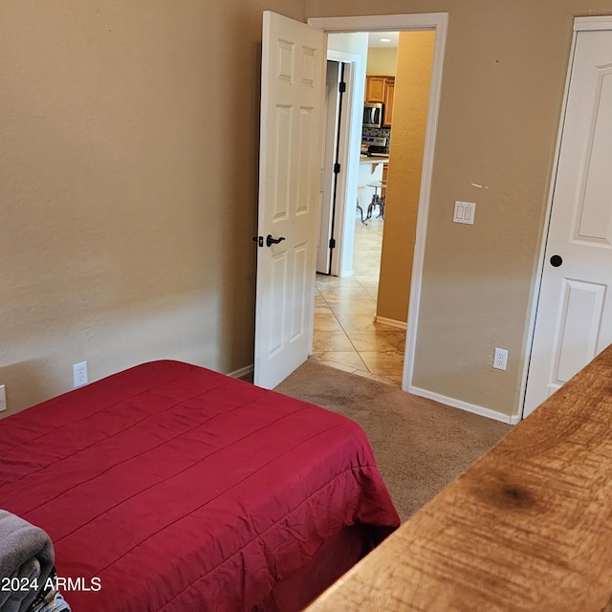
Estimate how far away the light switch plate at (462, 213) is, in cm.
339.6
